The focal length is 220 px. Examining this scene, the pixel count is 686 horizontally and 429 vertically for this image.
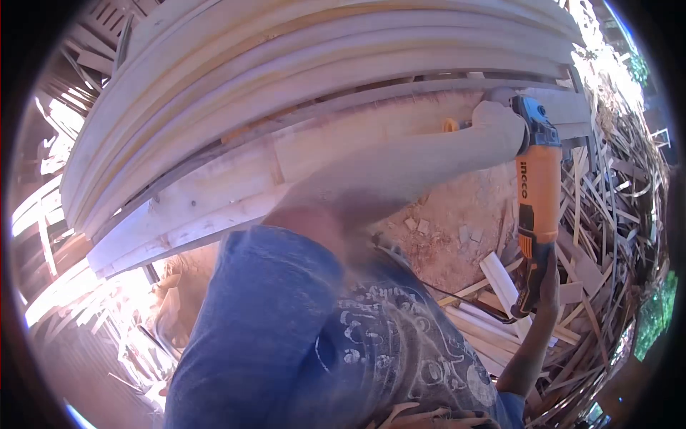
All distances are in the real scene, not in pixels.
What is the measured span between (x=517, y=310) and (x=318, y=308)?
0.453 metres

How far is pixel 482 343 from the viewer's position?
1292 millimetres

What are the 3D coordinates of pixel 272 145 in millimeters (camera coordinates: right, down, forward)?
(-138, -135, 361)

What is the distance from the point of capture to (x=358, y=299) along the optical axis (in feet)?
0.790

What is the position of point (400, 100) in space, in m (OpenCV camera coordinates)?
(0.090, -0.213, 0.341)

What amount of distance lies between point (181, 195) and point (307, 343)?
0.439m

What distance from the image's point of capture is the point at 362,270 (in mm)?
334

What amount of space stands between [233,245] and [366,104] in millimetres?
317

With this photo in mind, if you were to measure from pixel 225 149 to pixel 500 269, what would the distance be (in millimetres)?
1672

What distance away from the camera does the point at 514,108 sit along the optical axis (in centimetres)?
26.9

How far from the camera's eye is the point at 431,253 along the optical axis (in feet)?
4.529

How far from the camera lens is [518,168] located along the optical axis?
0.979ft

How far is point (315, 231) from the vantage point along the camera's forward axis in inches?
6.64

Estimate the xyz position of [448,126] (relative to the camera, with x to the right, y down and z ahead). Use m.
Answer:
(0.136, -0.130, 0.260)

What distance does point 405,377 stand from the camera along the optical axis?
0.144 meters

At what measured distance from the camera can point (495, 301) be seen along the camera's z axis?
4.244ft
